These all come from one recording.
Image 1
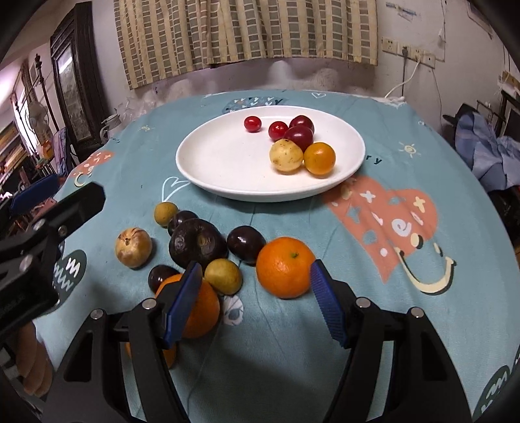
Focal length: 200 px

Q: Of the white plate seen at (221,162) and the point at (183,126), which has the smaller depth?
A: the white plate seen at (221,162)
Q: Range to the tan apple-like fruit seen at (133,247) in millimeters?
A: 159 millimetres
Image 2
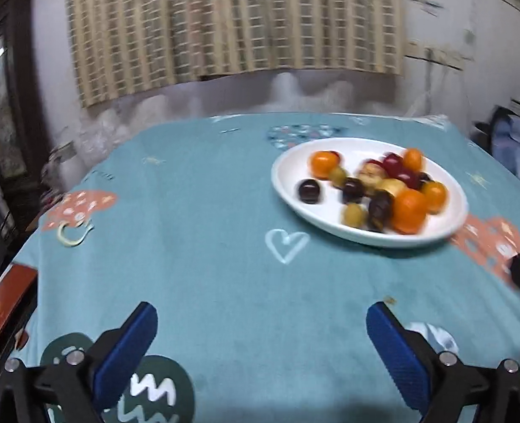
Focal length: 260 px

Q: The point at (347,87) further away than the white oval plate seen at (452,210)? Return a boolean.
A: true
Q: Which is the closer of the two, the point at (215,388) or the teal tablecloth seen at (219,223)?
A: the point at (215,388)
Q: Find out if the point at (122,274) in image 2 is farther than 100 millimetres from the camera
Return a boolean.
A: true
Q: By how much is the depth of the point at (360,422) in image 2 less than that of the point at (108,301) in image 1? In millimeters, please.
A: 25 millimetres
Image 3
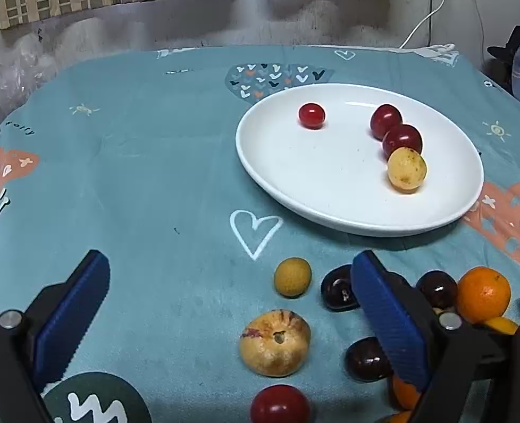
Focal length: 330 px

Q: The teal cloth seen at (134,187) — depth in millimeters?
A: 297 millimetres
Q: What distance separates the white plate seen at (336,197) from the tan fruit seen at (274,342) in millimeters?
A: 152 millimetres
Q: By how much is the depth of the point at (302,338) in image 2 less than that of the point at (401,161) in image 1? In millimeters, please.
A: 51 millimetres
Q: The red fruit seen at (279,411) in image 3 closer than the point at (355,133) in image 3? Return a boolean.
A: true
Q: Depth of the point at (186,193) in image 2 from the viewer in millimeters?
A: 356 millimetres
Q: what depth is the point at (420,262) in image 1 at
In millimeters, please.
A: 129 millimetres
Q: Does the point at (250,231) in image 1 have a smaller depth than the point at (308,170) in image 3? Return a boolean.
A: true
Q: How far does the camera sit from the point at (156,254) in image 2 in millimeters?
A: 260 millimetres
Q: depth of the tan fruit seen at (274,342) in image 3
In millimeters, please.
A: 173 millimetres
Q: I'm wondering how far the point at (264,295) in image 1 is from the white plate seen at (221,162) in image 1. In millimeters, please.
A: 190 millimetres
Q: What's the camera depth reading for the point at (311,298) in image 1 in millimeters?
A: 133 millimetres
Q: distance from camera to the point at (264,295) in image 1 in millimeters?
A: 140 millimetres
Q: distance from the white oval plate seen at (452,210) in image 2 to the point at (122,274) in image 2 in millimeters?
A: 383 millimetres
